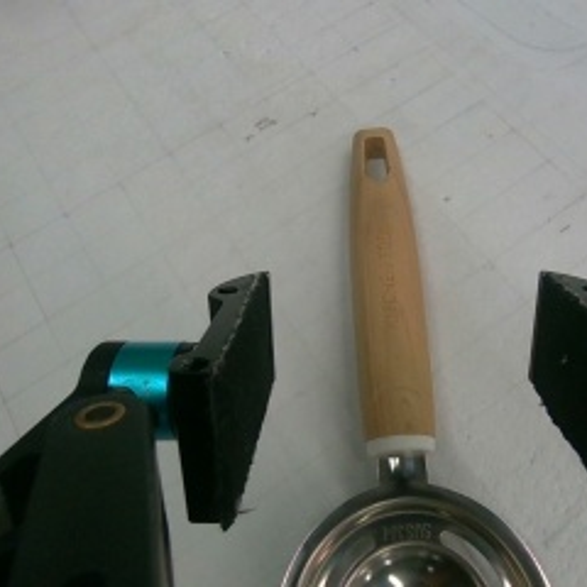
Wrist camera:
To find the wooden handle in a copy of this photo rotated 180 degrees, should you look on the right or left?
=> left
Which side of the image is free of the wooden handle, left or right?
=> left
